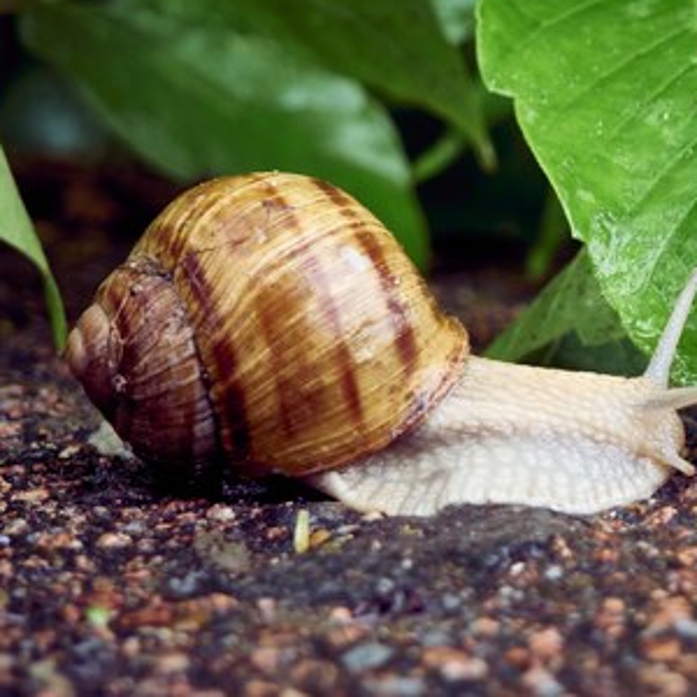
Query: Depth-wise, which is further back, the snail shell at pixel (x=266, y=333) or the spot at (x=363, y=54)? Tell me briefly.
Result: The spot at (x=363, y=54) sits farther back.
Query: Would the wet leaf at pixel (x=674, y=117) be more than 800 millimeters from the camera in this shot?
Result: No.
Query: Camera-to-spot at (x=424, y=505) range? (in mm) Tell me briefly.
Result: Looks like 291 millimeters.
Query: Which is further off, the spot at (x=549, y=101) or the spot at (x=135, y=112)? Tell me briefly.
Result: That's the spot at (x=135, y=112).
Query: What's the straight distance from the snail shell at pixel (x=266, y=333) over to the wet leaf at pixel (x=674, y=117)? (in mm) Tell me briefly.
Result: That's roughly 52 millimeters.
